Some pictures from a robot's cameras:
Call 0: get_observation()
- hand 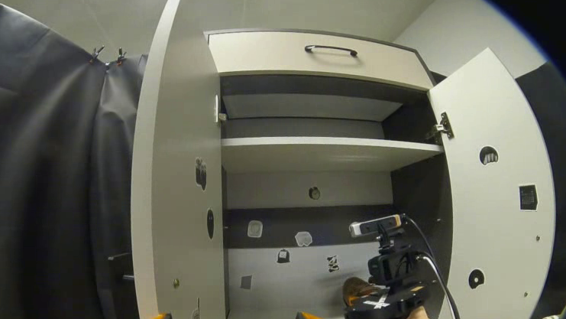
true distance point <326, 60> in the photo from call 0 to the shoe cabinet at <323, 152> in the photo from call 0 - 233 millimeters
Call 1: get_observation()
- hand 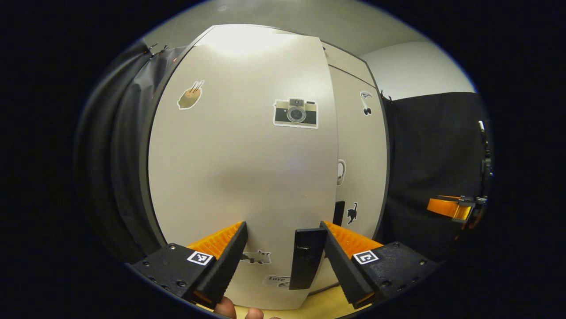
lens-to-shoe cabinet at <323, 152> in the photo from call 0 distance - 517 millimeters
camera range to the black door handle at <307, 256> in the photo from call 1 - 125 millimeters
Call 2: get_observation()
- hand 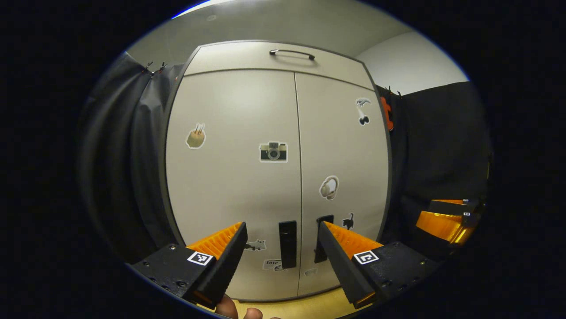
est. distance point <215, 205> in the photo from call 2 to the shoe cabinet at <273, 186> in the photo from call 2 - 113 millimeters
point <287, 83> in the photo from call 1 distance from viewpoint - 145 millimeters
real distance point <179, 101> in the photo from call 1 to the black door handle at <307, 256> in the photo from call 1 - 263 millimeters
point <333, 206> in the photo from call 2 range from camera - 268 millimeters
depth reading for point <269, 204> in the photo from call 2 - 239 millimeters
